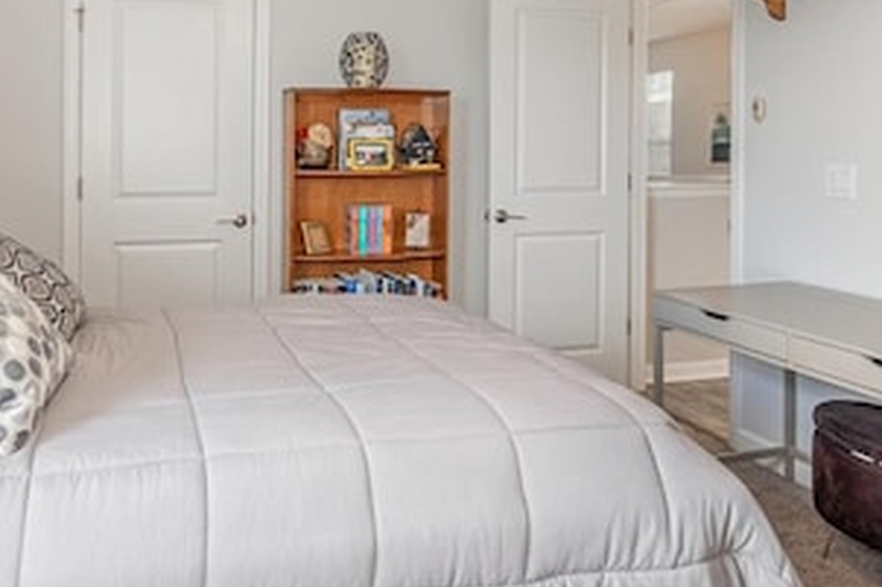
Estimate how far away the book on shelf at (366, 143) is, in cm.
417.2
